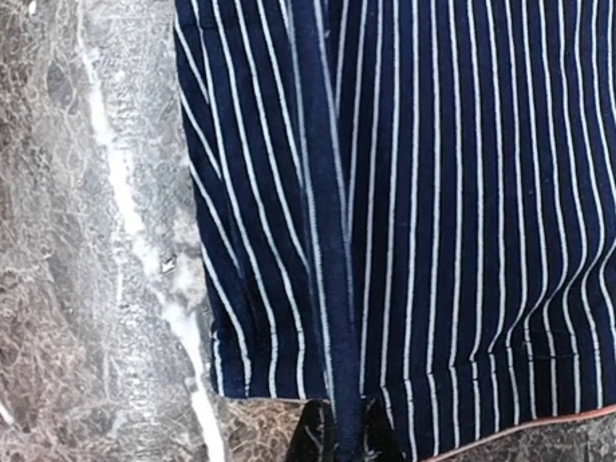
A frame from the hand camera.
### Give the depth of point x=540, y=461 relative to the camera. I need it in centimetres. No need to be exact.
I'd estimate 13 centimetres.

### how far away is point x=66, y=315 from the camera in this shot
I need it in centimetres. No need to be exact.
Looks like 12 centimetres.

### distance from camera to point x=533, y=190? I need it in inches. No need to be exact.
Roughly 5 inches from the viewpoint.

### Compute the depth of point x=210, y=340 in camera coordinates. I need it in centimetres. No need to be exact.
Its depth is about 13 centimetres.

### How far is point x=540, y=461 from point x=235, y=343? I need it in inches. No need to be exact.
They're about 4 inches apart.

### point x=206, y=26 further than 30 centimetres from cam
no

